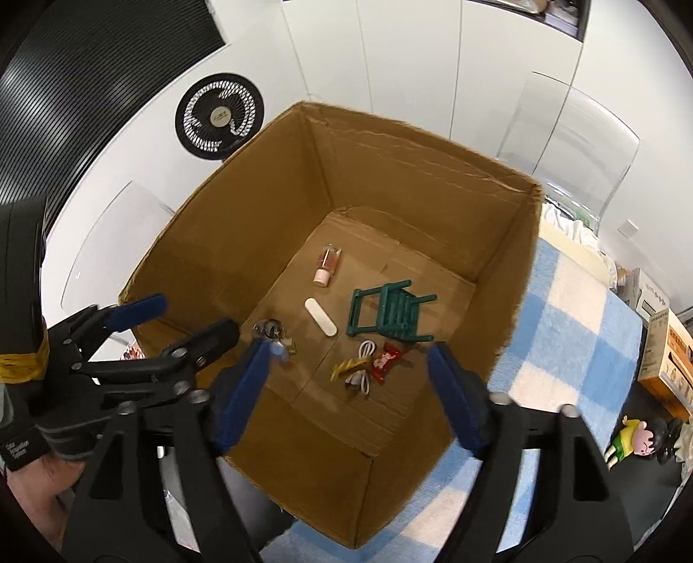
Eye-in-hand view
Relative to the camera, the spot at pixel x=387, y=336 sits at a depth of 0.324 m.
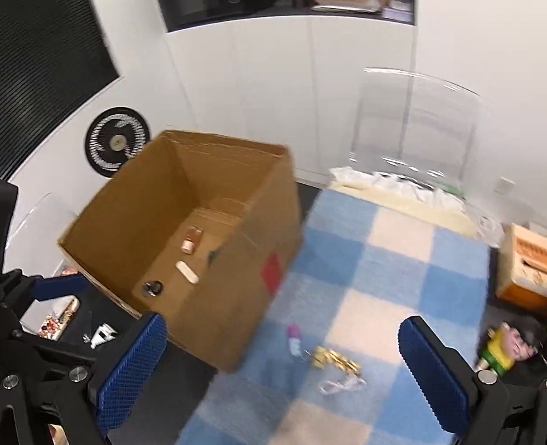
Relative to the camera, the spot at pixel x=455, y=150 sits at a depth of 0.875 m.
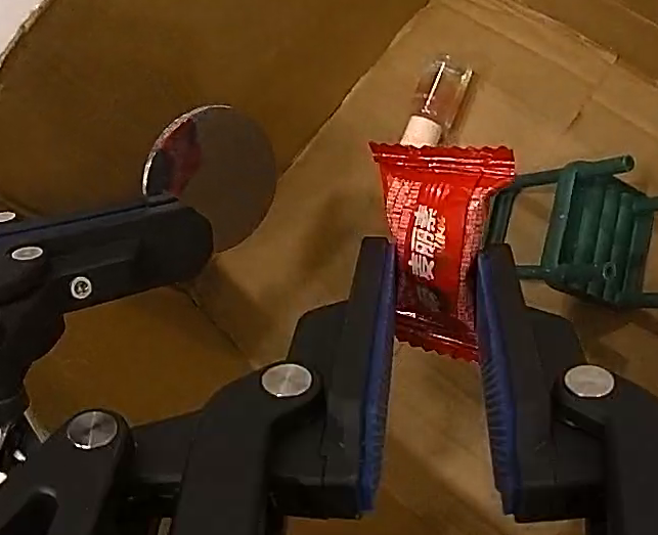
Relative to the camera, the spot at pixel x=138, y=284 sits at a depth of 0.143 m.
